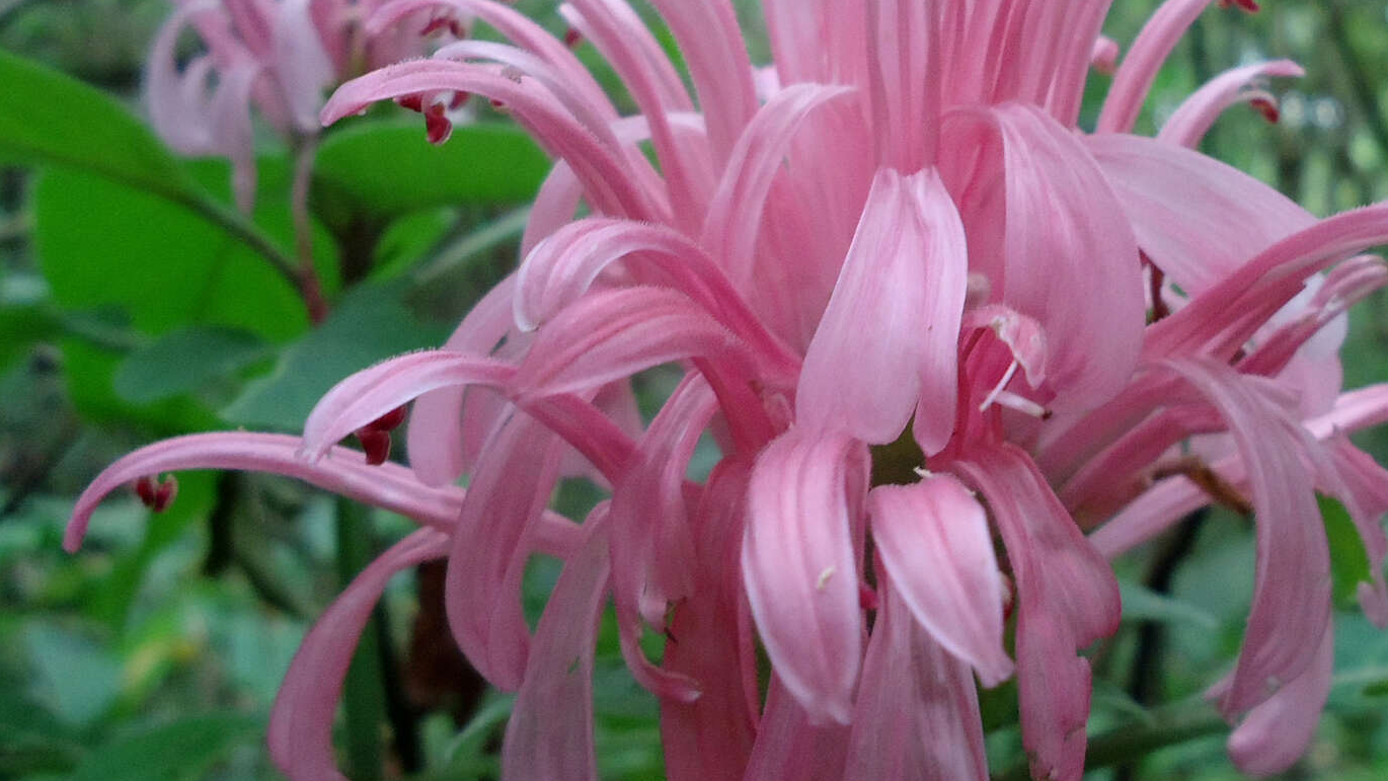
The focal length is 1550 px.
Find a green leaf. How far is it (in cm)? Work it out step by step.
Pixel: (167, 254)
Endpoints: (34, 228), (326, 286)
Span in the image = sqrt((326 - 34)^2 + (286 - 228)^2) = 298 px
True span ≈ 4.5 cm
Depth = focal length * true span / span in the image = 1550 * 4.5 / 298 = 23.4 cm
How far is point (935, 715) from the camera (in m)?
0.121
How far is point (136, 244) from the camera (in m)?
0.233
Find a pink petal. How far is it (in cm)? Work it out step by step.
Pixel: (291, 466)
Endpoints: (108, 466), (569, 524)
Span in the image = sqrt((569 - 108)^2 + (524 - 466)^2) = 465 px
True span ≈ 4.2 cm
Depth = focal length * true span / span in the image = 1550 * 4.2 / 465 = 14.0 cm
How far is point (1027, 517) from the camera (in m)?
0.129
